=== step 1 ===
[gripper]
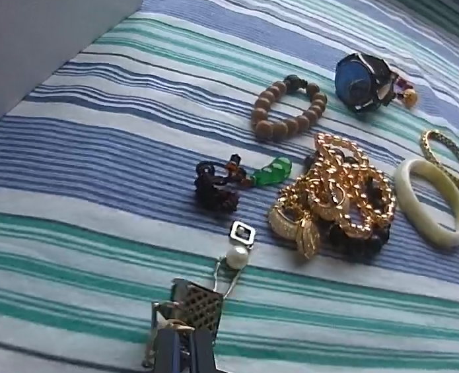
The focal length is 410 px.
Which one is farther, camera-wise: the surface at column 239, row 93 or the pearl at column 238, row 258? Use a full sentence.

Of the pair the surface at column 239, row 93 and the pearl at column 238, row 258, the one farther out is the surface at column 239, row 93.

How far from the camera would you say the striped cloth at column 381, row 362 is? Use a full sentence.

Looking through the camera, the striped cloth at column 381, row 362 is about 0.193 m away.

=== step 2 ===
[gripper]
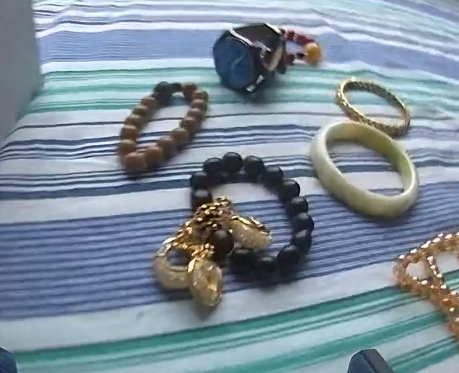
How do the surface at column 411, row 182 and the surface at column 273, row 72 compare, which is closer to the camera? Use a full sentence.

Measured from the camera, the closer of the surface at column 411, row 182 and the surface at column 273, row 72 is the surface at column 411, row 182.

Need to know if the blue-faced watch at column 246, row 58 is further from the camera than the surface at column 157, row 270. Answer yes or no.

yes

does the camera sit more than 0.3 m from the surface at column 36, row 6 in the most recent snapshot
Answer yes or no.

yes

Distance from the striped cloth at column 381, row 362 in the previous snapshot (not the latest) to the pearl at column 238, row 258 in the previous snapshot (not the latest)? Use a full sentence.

The real-world distance between the pearl at column 238, row 258 in the previous snapshot (not the latest) and the striped cloth at column 381, row 362 in the previous snapshot (not the latest) is approximately 0.099 m.

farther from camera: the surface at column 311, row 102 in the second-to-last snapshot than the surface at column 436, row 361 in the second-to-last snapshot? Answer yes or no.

yes

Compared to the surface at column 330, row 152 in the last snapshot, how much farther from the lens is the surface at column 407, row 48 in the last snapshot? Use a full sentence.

The surface at column 407, row 48 in the last snapshot sits deeper in the scene than the surface at column 330, row 152 in the last snapshot, by 0.167 m.

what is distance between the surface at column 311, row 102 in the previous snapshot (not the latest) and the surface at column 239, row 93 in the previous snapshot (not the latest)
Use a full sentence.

The surface at column 311, row 102 in the previous snapshot (not the latest) and the surface at column 239, row 93 in the previous snapshot (not the latest) sit about 0.057 m from each other.

